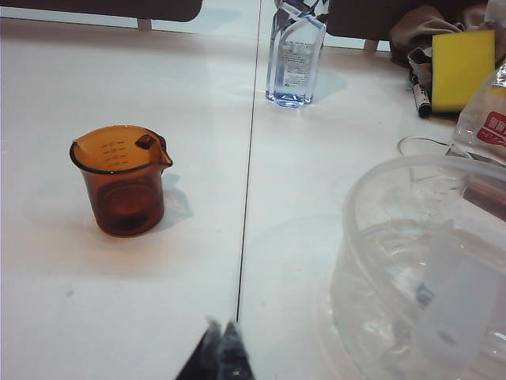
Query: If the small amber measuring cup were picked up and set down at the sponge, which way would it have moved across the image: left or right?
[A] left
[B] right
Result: [B] right
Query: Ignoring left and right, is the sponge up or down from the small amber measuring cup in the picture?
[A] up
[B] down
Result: [A] up
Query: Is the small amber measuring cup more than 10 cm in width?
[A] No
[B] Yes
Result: [A] No
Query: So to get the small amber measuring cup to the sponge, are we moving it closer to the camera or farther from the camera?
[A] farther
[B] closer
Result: [A] farther
